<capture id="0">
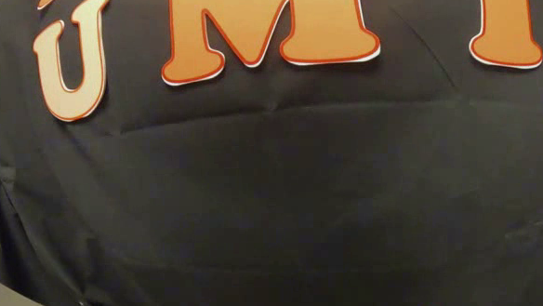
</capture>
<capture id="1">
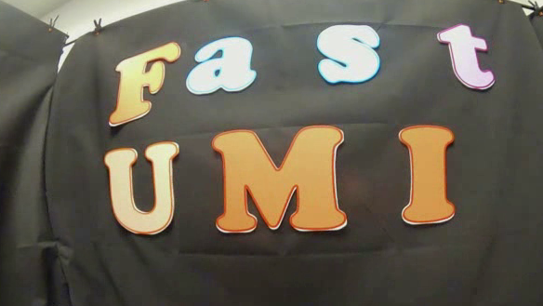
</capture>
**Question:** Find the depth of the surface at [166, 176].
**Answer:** 90.6 centimeters

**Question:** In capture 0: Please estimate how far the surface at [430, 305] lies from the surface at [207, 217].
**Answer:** 58.5 centimeters

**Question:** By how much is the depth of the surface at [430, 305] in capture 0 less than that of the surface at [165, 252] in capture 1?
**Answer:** 29.0 centimeters

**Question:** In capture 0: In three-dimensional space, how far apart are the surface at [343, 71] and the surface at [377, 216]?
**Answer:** 30.6 centimeters

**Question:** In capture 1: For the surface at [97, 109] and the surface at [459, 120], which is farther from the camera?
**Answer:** The surface at [97, 109]

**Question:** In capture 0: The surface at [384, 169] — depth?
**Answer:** 49.8 centimeters

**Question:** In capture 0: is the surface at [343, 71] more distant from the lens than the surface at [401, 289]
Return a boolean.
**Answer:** False

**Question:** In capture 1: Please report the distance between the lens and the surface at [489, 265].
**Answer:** 68.0 centimeters

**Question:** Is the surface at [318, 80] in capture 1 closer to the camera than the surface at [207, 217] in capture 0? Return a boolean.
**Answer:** False

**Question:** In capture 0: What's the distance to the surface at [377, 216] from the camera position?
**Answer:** 52.7 centimeters

